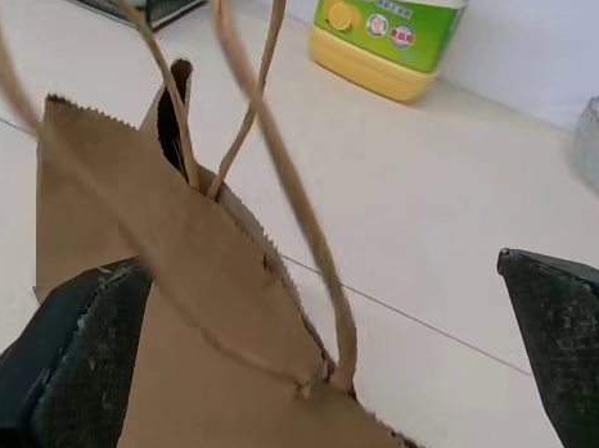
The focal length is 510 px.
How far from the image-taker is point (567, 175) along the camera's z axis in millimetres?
545

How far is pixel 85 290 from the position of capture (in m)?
0.08

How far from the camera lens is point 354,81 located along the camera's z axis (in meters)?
0.56

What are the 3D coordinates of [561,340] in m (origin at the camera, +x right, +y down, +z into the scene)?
(0.043, 0.019, 0.084)

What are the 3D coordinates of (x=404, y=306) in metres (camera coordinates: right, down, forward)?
(0.068, 0.054, 0.335)

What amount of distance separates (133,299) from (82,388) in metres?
0.02

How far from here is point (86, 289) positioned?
7.8cm

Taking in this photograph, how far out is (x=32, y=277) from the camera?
271 millimetres

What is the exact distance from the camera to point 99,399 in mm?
73

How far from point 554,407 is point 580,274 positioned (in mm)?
23

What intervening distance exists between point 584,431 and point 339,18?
1.699 ft

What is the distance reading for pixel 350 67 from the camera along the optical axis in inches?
21.80

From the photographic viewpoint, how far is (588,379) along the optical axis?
0.254 feet

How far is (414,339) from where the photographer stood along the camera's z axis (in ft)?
1.04

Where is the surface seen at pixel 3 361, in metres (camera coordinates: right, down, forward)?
(-0.039, 0.018, 0.064)

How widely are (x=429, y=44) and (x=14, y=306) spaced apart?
17.28 inches
